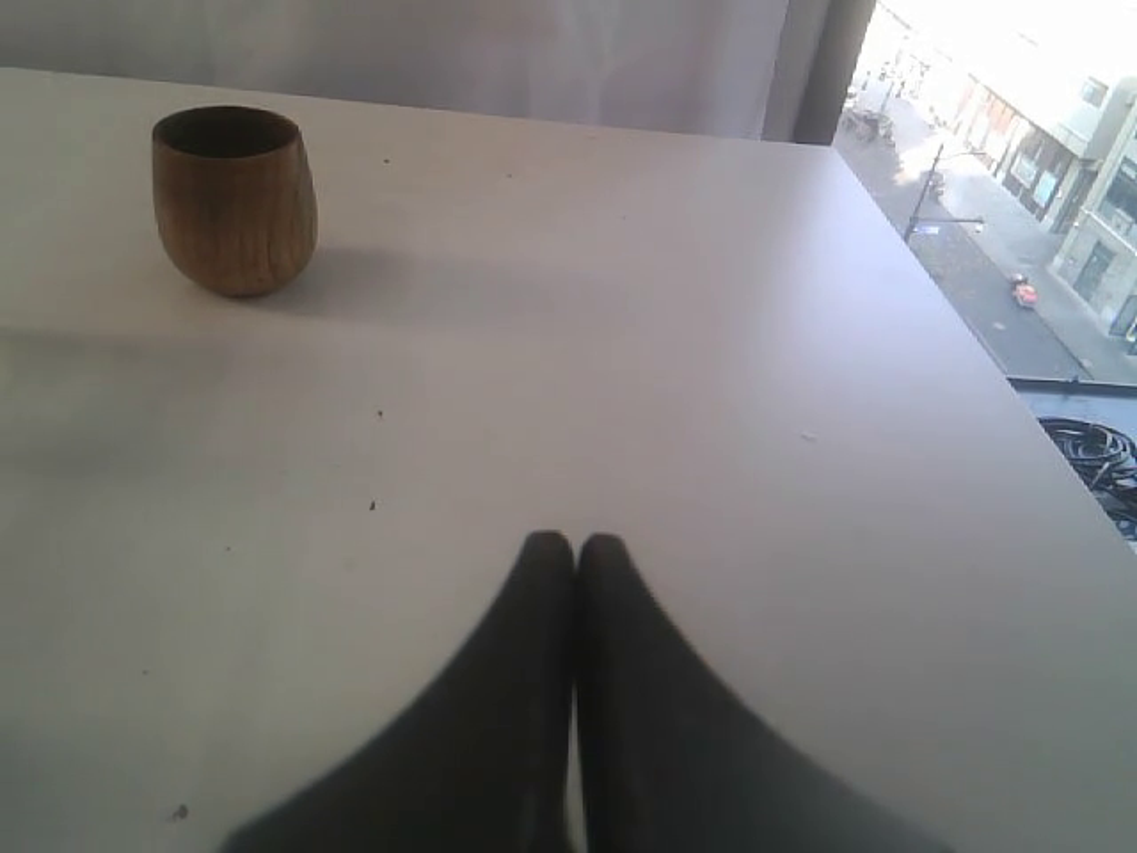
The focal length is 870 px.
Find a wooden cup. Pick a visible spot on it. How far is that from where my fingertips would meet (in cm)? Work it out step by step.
Where the fingertips would meet: pixel (577, 634), depth ≈ 12.0 cm
Wooden cup: pixel (235, 198), depth ≈ 41.4 cm
Ahead = object depth - fingertip depth = 41.4 - 12.0 = 29.4 cm
Right of the fingertips ≈ -15.7 cm
Down from the fingertips ≈ -12.3 cm
Total distance = sqrt(ahead^2 + right^2 + down^2) = sqrt(29.4^2 + (-15.7)^2 + (-12.3)^2) = 35.5 cm
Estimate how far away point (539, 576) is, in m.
0.105
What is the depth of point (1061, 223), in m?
2.299
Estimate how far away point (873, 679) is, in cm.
30.1
